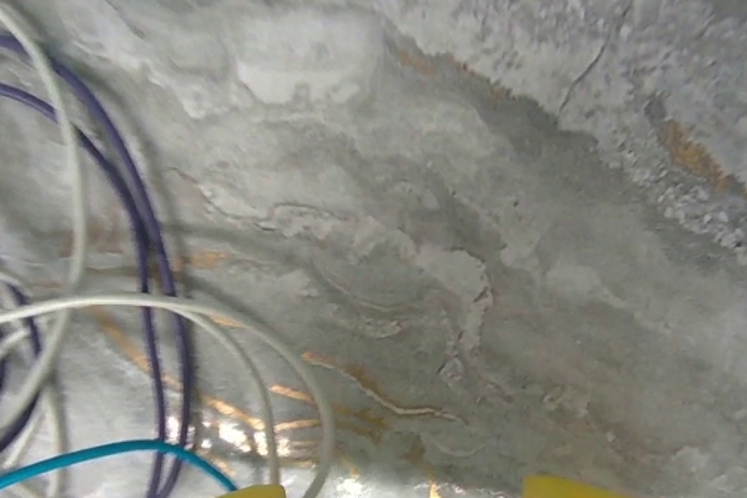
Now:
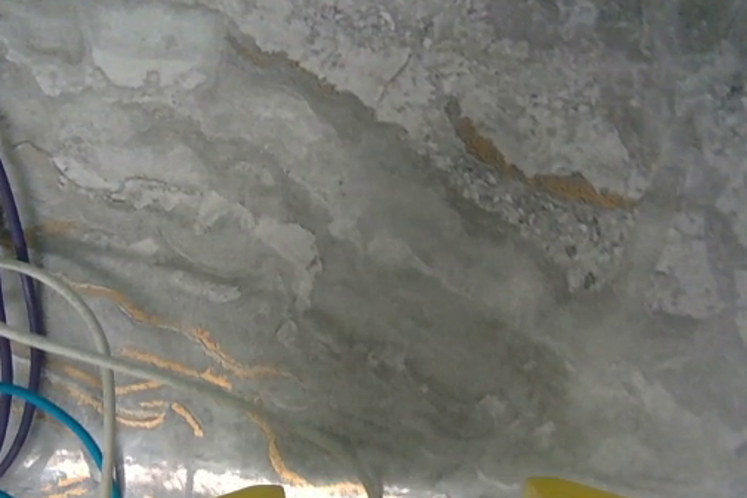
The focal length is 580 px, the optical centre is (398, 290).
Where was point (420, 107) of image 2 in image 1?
[614, 110]
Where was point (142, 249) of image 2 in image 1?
[293, 280]
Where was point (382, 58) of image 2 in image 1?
[568, 54]
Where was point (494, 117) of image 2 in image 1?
[709, 118]
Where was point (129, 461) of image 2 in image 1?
out of view
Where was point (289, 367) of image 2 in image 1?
[453, 409]
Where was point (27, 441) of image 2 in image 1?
[181, 473]
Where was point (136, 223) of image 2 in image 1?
[286, 253]
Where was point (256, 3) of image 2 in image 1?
out of view
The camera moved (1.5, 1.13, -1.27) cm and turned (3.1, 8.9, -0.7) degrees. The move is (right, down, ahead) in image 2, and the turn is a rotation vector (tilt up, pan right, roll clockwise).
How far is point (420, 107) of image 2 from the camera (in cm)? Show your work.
Same point in image 1: (614, 110)
Lens distortion: small
Corrected for the turn = (614, 110) rotated by (-3.1, -8.9, 0.7) degrees = (516, 153)
Shift in x = 516 - 420 = 96 px
Pixels from centre = 516 - 398 = 118 px
Depth = (focal length × move right - pixels from centre × move ahead) / shift = (580 × 1.5 - 118 × (-1.27)) / 96 = (870 - (-149.86)) / 96 = 1019.86 / 96 = 10.6 cm
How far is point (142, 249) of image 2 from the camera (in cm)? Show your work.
Same point in image 1: (293, 280)
Lens distortion: small
Corrected for the turn = (293, 280) rotated by (-3.1, -8.9, 0.7) degrees = (196, 310)
Shift in y = 310 - 249 = 61 px
Pixels from centre = 310 - 290 = 20 px
Depth = (focal length × move down - pixels from centre × move ahead) / shift = (580 × 1.13 - 20 × (-1.27)) / 61 = (655.4 - (-25.4)) / 61 = 680.8 / 61 = 11.2 cm
